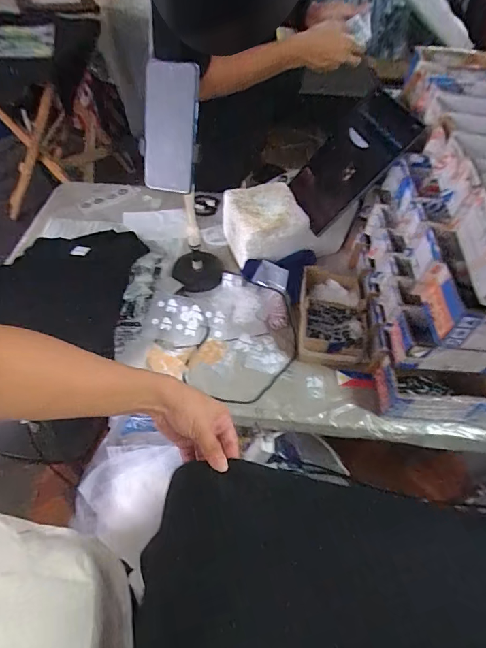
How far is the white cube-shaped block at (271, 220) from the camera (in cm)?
80.1
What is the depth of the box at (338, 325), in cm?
70.9
